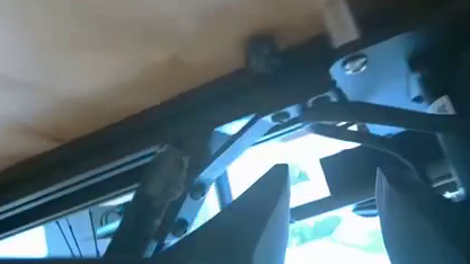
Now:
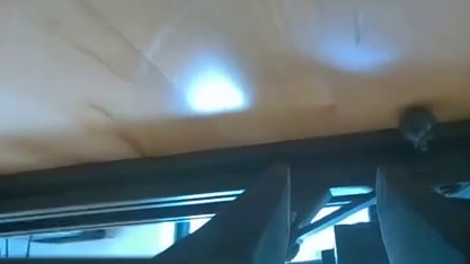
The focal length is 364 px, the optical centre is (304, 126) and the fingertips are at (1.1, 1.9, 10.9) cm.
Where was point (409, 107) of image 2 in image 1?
[250, 39]
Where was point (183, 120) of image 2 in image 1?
[66, 106]
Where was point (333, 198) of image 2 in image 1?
[228, 135]
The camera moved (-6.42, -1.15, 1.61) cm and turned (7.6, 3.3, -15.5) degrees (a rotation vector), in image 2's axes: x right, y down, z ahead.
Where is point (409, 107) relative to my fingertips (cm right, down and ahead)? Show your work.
Match in image 1: (250, 39)
Lens distortion: small
With the camera's turn undone = (250, 39) rotated by (-7.6, -3.3, 15.5) degrees = (249, 74)
Shift in x = 249 - 409 = -160 px
Pixels from centre = 249 - 304 = -55 px
Depth = (focal length * move right - pixels from centre * move ahead) / shift = (364 * (-6.42) - (-55) * 1.61) / (-160) = (-2336.88 - (-88.55)) / (-160) = -2248.33 / (-160) = 14.1 cm
Right of the camera = (x - centre x) * depth / focal length = (409 - 304) * 14.1 / 364 = 4.1 cm
Down from the camera = (y - centre y) * depth / focal length = (107 - 126) * 14.1 / 364 = -0.7 cm
Offset = (right, down, depth) - fingertips = (4.1, -0.7, 14.1) - (1.1, 1.9, 10.9) = (3.0, -2.6, 3.2) cm
Is that point where the fingertips would close? no
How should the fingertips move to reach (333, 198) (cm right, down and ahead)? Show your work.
Match in image 1: (228, 135)
Lens distortion: small
With the camera's turn undone = (228, 135) rotated by (-7.6, -3.3, 15.5) degrees = (199, 160)
Shift in x = 199 - 333 = -134 px
Pixels from centre = 199 - 304 = -105 px
Depth = (focal length * move right - pixels from centre * move ahead) / shift = (364 * (-6.42) - (-105) * 1.61) / (-134) = (-2336.88 - (-169.05)) / (-134) = -2167.83 / (-134) = 16.2 cm
Right of the camera = (x - centre x) * depth / focal length = (333 - 304) * 16.2 / 364 = 1.3 cm
Down from the camera = (y - centre y) * depth / focal length = (198 - 126) * 16.2 / 364 = 3.2 cm
Offset = (right, down, depth) - fingertips = (1.3, 3.2, 16.2) - (1.1, 1.9, 10.9) = (0.2, 1.3, 5.3) cm
Is that point where the fingertips would close? no
